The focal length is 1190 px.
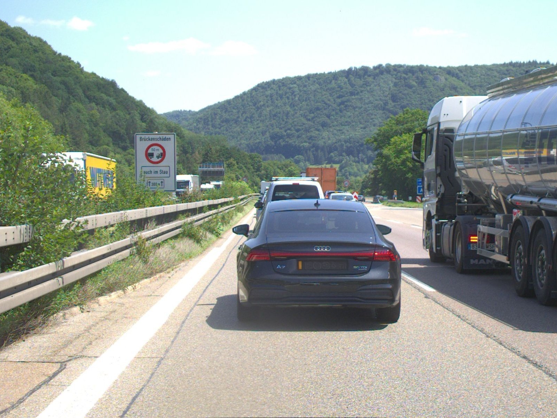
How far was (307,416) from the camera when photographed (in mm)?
8242

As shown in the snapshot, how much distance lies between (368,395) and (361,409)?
1.24ft

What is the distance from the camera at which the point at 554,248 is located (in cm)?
1596

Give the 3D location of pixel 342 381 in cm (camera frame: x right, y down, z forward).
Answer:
(52, 139, 966)

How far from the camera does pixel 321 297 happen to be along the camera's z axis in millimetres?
12472

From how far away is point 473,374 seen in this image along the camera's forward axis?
1012cm

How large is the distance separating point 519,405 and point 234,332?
16.1 ft

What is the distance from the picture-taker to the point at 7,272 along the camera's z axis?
12.0 m

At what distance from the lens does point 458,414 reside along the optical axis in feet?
27.1

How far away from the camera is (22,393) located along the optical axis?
9.04m

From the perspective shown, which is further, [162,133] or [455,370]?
[162,133]

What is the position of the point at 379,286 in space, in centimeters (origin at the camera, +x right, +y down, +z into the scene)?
(107, 80, 1253)

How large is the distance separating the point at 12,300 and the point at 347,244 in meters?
3.57

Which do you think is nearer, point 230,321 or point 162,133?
point 230,321

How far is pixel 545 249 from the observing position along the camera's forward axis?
16030 millimetres

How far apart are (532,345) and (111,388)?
4.72 meters

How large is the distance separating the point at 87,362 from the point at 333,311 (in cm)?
286

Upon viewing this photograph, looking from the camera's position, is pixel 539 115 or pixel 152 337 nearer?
pixel 152 337

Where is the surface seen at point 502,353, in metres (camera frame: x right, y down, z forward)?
(2.14, 1.37, 11.38)

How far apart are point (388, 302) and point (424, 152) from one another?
14.2m

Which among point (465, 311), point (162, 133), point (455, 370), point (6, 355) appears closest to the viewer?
point (455, 370)

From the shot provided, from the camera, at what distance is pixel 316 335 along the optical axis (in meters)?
12.8

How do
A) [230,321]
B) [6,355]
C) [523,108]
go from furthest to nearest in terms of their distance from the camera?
1. [523,108]
2. [230,321]
3. [6,355]
